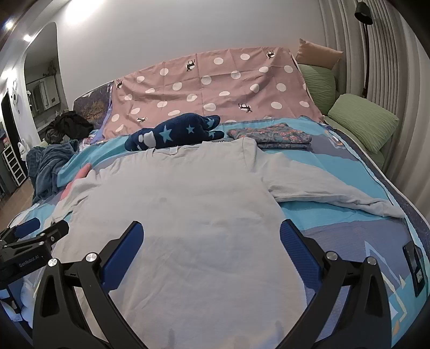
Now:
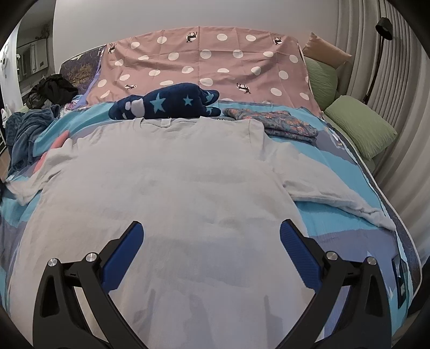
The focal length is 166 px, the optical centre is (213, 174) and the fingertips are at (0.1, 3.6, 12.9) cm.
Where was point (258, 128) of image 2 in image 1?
[251, 145]
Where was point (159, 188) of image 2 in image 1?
[168, 203]
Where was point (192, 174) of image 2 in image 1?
[195, 190]
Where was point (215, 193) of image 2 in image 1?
[212, 203]
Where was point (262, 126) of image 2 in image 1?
[254, 142]
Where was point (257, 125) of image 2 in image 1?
[249, 142]
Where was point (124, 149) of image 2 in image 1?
[140, 176]
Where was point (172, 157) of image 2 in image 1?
[178, 179]
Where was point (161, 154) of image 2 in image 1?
[170, 177]
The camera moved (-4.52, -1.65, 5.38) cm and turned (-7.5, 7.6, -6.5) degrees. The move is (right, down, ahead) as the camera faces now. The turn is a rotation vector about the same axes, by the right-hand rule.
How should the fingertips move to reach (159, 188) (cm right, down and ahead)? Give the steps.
In image 1: (168, 203)
Lens distortion: small
Corrected for the turn = (168, 203) rotated by (7.5, -7.6, 6.5) degrees = (142, 175)
Disparity in x = 142 - 159 = -17 px
Pixels from centre = 142 - 213 = -71 px
Depth = (focal length * move right - pixels from centre * move ahead) / disparity = (166 * (-4.52) - (-71) * 5.38) / (-17) = (-750.32 - (-381.98)) / (-17) = -368.34 / (-17) = 21.7 cm
Right of the camera ~ -7.3 cm
Down from the camera ~ 1.8 cm
Offset = (right, down, depth) - fingertips = (-7.3, 1.8, 21.7) - (0.1, 3.6, 12.9) = (-7.4, -1.8, 8.8) cm
Between the fingers? no
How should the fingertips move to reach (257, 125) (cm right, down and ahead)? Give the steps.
In image 1: (249, 142)
Lens distortion: small
Corrected for the turn = (249, 142) rotated by (7.5, -7.6, 6.5) degrees = (232, 123)
Disparity in x = 232 - 257 = -25 px
Pixels from centre = 232 - 213 = 19 px
Depth = (focal length * move right - pixels from centre * move ahead) / disparity = (166 * (-4.52) - 19 * 5.38) / (-25) = (-750.32 - 102.22) / (-25) = -852.54 / (-25) = 34.1 cm
Right of the camera ~ 9.5 cm
Down from the camera ~ -10.8 cm
Offset = (right, down, depth) - fingertips = (9.5, -10.8, 34.1) - (0.1, 3.6, 12.9) = (9.4, -14.4, 21.2) cm
Between the fingers? no
